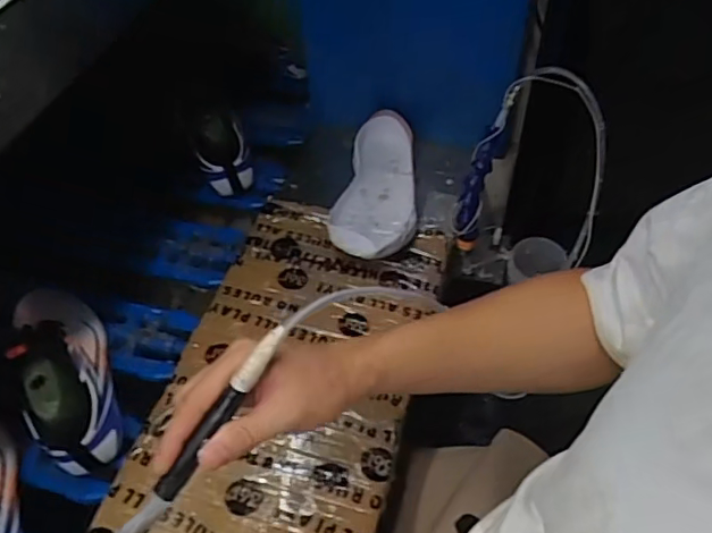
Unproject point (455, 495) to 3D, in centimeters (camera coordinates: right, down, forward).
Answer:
(9.7, 22.2, 61.4)

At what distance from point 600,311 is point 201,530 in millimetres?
378

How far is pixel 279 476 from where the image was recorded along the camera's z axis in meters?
0.580

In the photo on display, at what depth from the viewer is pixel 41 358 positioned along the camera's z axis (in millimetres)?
596

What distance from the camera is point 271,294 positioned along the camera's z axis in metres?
0.712

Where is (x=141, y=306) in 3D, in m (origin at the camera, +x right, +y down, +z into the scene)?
(-0.258, 0.048, 0.761)

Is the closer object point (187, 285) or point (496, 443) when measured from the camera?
point (496, 443)

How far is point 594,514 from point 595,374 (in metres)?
0.191

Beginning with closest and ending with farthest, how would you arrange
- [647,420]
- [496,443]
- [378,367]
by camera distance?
[647,420]
[378,367]
[496,443]

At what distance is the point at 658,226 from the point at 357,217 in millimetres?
444

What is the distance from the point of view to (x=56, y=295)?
73.5 cm

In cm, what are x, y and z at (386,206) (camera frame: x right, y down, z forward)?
(3.8, -7.4, 78.5)

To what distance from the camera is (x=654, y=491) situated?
262 mm

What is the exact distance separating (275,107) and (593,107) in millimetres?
497

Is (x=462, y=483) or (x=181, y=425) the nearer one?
(x=181, y=425)

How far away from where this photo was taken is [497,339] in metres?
0.454

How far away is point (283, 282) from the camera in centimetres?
72.2

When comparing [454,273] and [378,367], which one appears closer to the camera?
[378,367]

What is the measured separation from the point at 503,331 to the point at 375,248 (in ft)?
0.892

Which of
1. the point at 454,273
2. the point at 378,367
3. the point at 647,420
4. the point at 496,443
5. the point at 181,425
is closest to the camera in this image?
the point at 647,420

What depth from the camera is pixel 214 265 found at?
801mm

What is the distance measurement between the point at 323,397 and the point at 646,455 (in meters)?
0.201

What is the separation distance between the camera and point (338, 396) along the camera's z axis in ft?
1.368
